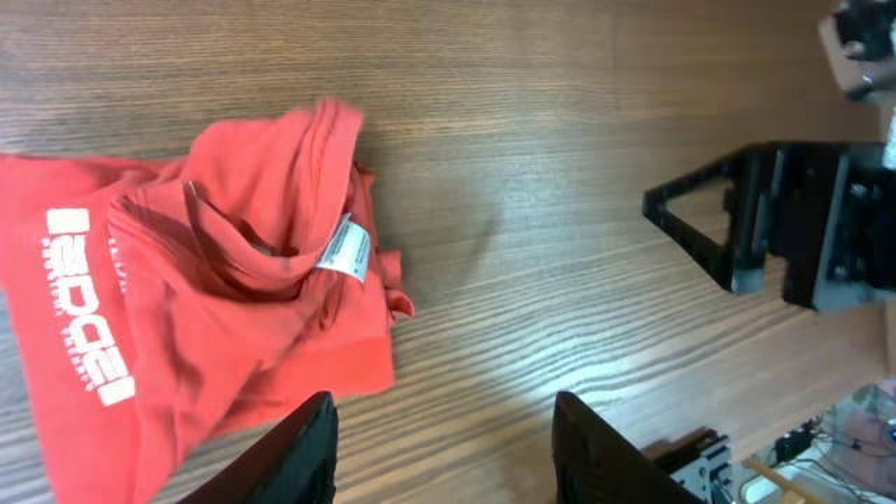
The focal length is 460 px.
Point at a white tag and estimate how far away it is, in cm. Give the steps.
Pixel: (346, 252)
Endpoints: (331, 240), (368, 260)
Size in the image = sqrt((368 - 331)^2 + (260 - 240)^2) = 42 px
Actual size ≈ 2.4 cm
Distance from the camera = focal length * actual size / size in the image = 460 * 2.4 / 42 = 26.3 cm
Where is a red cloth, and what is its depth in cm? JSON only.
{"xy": [175, 303], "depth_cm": 22.3}
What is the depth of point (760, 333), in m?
0.53
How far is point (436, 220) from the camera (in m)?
0.35
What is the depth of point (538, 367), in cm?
39.9
